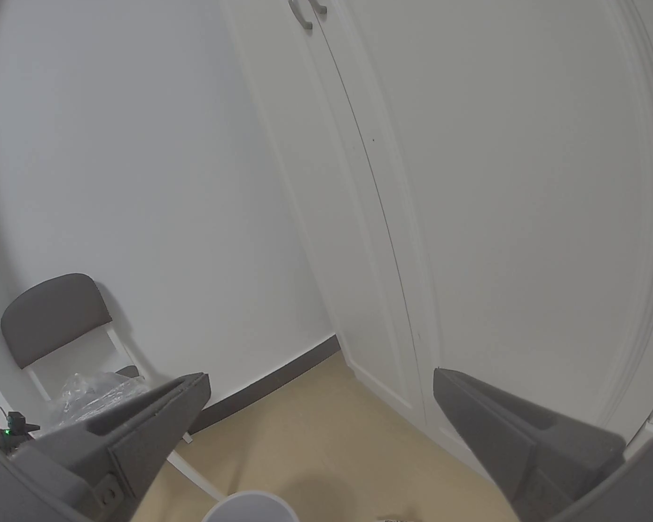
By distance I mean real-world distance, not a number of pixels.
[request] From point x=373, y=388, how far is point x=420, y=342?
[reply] 48.1 centimetres
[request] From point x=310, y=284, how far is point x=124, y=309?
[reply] 71.9 centimetres
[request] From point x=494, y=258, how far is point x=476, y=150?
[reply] 12.1 centimetres
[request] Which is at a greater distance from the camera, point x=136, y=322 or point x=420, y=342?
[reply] point x=136, y=322
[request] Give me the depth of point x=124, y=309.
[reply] 66.6 centimetres
